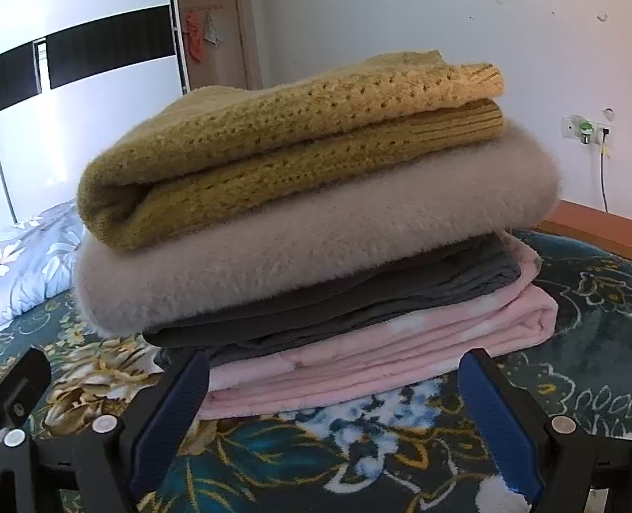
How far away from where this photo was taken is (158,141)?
160 millimetres

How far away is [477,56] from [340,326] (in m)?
1.740

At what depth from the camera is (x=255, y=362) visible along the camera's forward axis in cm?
23.1

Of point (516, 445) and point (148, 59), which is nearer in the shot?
point (516, 445)

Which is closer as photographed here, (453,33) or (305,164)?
(305,164)

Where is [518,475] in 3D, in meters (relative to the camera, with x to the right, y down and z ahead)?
(0.046, 0.051, 0.061)

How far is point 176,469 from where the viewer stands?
0.678ft

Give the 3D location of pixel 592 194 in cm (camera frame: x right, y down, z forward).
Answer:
(119.1, -26.6, 118.0)

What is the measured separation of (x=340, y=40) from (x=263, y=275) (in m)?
2.525

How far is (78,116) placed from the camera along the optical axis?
1340 millimetres

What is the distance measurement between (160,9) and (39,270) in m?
1.605

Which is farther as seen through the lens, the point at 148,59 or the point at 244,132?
the point at 148,59

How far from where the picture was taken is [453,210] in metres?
0.187

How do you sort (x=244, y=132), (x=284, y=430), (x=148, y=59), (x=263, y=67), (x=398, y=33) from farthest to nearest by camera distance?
1. (x=263, y=67)
2. (x=398, y=33)
3. (x=148, y=59)
4. (x=284, y=430)
5. (x=244, y=132)

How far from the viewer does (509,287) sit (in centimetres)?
23.8

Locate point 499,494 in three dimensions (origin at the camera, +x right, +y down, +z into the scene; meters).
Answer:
(0.103, 0.138, 0.150)

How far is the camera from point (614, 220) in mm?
396

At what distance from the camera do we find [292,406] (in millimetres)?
248

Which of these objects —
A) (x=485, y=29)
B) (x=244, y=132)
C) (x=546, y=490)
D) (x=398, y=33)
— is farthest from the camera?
(x=398, y=33)

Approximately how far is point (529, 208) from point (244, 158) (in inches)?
6.84

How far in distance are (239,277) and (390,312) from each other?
0.106m

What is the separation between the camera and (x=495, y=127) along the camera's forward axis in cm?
19.0

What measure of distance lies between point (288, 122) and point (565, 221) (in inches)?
17.78
